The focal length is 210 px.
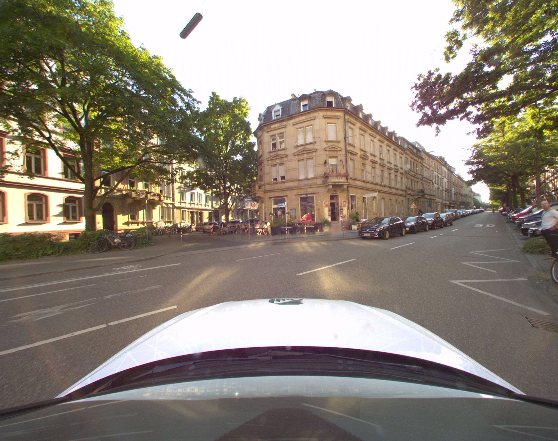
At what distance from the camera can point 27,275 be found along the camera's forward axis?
7.08m

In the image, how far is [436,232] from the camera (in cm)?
1691

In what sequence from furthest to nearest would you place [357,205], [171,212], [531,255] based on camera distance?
[171,212] > [357,205] > [531,255]

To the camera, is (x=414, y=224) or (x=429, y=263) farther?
(x=414, y=224)

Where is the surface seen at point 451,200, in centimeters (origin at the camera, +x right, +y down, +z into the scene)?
(5589, -612, 6907)

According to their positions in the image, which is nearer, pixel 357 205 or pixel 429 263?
pixel 429 263

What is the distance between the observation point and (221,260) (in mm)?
8419

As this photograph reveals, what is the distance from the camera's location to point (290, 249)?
1082cm

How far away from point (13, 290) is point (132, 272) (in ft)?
8.04

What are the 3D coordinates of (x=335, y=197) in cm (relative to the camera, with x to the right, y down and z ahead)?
(570, -232, 2264)

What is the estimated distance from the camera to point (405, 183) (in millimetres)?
35301

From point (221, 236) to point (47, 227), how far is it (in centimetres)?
1427

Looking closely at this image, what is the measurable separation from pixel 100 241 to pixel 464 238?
20.7 m

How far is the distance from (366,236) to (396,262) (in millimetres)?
7335

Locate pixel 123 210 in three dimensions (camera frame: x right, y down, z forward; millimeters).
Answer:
(-18716, -974, 24475)

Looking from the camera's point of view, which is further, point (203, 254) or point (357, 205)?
point (357, 205)

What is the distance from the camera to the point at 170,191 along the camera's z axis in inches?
1274

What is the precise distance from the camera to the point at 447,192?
64046 millimetres

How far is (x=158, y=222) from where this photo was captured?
95.2 ft

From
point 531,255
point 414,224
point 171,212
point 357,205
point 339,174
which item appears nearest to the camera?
point 531,255

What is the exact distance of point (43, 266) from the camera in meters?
8.44

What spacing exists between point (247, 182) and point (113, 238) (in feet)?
89.7

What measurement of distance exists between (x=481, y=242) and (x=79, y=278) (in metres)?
16.9
